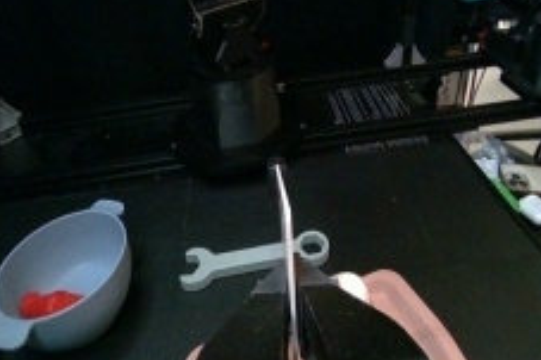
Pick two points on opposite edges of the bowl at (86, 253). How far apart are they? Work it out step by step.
Real span: about 12.3 cm
Edges: (57, 220), (57, 349)
Span in pixels = 349 - 220 = 129 px
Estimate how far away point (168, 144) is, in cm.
63.4
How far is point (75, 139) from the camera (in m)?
0.673
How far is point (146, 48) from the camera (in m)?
0.710
